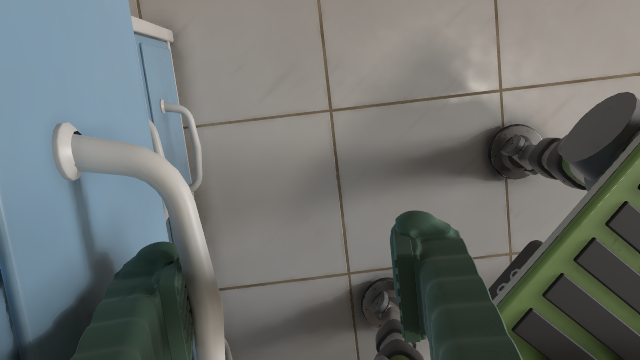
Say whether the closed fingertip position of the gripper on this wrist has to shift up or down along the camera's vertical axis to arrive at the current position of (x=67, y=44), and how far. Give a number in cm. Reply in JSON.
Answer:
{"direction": "up", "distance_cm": 9.1}

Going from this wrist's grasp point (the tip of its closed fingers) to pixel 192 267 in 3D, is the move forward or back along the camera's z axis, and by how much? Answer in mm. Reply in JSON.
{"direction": "back", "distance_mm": 24}

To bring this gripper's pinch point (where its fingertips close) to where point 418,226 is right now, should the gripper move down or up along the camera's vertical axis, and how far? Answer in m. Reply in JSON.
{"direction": "up", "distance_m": 0.022}

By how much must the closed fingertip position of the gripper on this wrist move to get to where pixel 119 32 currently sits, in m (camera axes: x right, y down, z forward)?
(-0.088, -0.112, 0.051)

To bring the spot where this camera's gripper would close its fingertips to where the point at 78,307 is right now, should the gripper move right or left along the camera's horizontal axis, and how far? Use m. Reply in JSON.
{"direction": "left", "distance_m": 0.073}

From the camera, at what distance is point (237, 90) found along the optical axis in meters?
0.985

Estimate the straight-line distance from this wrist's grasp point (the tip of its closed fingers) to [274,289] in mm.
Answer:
839

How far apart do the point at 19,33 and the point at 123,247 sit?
104 millimetres

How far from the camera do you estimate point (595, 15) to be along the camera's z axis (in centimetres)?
98.3

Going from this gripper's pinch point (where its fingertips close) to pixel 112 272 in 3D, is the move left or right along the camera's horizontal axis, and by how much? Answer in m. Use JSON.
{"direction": "left", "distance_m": 0.074}

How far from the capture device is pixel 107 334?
160 mm

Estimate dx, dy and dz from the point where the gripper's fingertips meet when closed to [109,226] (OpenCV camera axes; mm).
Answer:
(-76, -20, 7)

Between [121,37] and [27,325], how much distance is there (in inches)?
6.47

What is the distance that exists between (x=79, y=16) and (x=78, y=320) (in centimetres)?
12.0

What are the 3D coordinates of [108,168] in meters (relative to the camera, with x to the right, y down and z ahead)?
(-0.074, -0.004, 0.199)

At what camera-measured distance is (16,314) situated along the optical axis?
0.534 feet

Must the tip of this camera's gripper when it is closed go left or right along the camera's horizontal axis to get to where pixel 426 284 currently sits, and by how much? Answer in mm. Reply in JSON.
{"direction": "right", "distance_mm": 44}

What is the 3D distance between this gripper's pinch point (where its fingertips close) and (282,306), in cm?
85.1

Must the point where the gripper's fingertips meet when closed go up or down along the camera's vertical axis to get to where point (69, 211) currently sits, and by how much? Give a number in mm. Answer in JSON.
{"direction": "up", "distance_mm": 28}

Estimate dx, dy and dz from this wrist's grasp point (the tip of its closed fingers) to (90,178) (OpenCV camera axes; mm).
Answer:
(-78, -40, -7)
